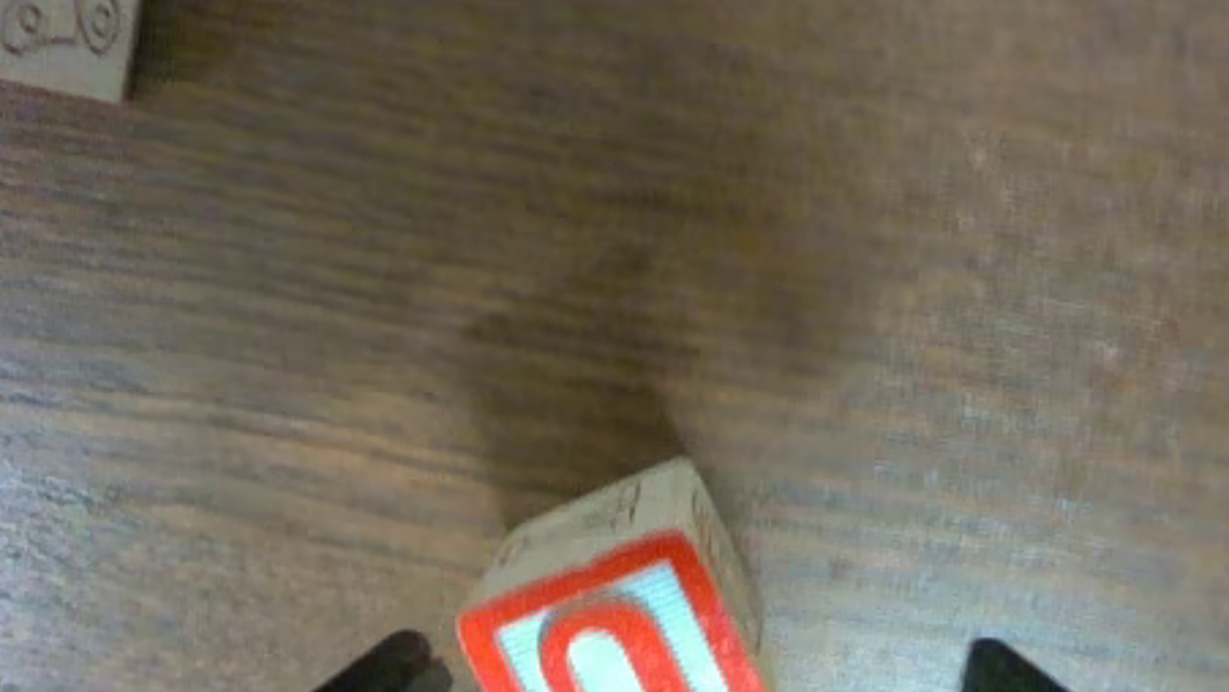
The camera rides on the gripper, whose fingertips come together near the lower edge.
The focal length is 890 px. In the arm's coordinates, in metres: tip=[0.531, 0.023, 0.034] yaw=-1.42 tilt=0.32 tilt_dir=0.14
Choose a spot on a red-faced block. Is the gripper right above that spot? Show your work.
Red-faced block: at (611, 617)
Spot straight below the gripper: (691, 624)
Error right in the image ≈ -0.010 m
Error up in the image ≈ 0.002 m
Image right, in the arm's axes = (cos(yaw), sin(yaw)) = (cos(-1.42), sin(-1.42)) = (0.150, -0.989)
Image up, in the arm's axes = (-sin(yaw), cos(yaw)) = (0.989, 0.150)
Move = error right × image right + error up × image up = -0.010 × (0.150, -0.989) + 0.002 × (0.989, 0.150) = (0.000, 0.010) m
Goal = tip + move = (0.531, 0.023) + (0.000, 0.010) = (0.531, 0.033) m
Length of the move = √(0.000² + 0.010²) = 0.010 m
Lined up (within 0.02 m)? 0.010 < 0.02, so yes
